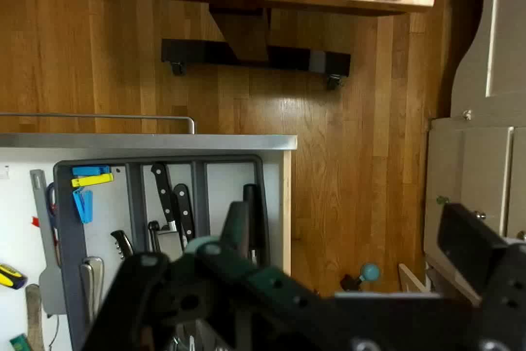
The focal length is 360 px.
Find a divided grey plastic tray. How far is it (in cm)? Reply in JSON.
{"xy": [71, 237], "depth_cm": 60.0}
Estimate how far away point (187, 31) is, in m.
1.25
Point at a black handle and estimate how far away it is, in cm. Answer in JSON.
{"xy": [186, 216], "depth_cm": 60.0}
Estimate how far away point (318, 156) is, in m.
1.33
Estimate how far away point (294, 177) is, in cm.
134.5
